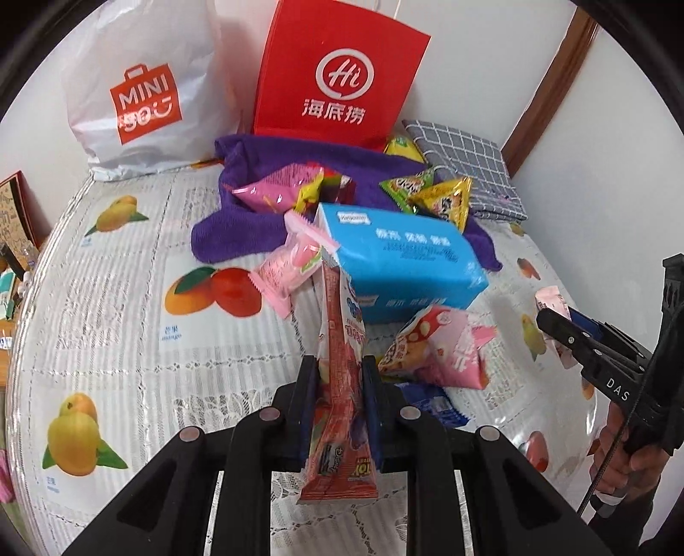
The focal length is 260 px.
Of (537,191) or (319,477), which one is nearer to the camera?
(319,477)

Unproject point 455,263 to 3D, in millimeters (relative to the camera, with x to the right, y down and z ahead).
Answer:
(105, -30, 215)

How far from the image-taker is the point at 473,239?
30.7 centimetres

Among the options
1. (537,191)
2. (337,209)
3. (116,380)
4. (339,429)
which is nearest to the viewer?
(339,429)

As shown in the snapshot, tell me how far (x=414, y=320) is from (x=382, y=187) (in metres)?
0.257

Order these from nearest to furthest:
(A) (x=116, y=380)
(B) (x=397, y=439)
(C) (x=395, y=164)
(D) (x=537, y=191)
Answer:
1. (B) (x=397, y=439)
2. (A) (x=116, y=380)
3. (C) (x=395, y=164)
4. (D) (x=537, y=191)

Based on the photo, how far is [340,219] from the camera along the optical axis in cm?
20.3

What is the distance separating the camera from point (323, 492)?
3.31 inches

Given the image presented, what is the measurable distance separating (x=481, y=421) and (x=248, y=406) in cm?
19.5

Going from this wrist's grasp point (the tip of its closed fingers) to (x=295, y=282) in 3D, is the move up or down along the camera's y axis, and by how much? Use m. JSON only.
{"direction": "up", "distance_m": 0.045}

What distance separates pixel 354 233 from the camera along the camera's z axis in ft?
0.646

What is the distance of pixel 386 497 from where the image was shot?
0.455 feet

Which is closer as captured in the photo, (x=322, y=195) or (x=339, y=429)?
(x=339, y=429)

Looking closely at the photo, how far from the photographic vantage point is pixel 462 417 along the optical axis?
17.2 centimetres

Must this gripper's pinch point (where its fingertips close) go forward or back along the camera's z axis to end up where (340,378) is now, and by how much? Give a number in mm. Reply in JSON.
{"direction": "back", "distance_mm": 25}

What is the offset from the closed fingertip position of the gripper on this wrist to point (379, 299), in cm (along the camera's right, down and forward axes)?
(3.3, -3.3, 6.6)

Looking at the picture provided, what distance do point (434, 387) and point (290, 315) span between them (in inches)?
4.96

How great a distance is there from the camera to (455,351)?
0.502ft

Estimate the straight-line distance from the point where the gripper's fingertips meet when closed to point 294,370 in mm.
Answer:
62

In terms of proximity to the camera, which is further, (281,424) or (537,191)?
(537,191)

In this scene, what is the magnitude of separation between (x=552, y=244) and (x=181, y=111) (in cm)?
86.1

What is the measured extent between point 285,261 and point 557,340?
22.6 cm

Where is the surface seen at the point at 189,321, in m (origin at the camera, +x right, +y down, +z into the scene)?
(-0.112, 0.019, 0.179)

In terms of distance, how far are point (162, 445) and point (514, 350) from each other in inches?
13.87

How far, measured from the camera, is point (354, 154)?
15.12 inches

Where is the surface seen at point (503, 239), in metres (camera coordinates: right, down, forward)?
(0.323, -0.110, 0.425)

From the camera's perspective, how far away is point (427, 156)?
1.378 ft
